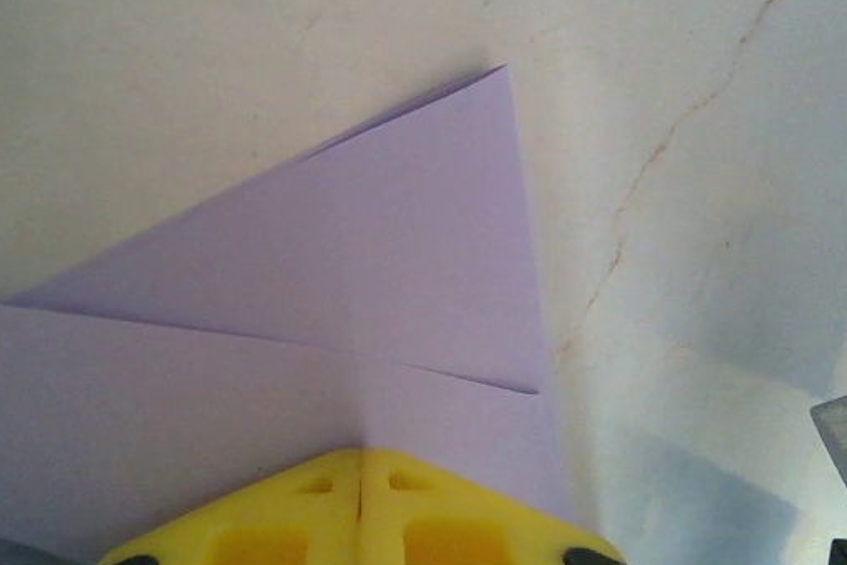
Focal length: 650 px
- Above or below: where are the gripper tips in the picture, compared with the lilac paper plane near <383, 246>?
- below
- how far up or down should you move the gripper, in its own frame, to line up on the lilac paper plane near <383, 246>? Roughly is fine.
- up by 3 cm
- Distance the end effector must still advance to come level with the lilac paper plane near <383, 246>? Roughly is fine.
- 1 cm
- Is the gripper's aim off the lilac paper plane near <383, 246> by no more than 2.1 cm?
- no
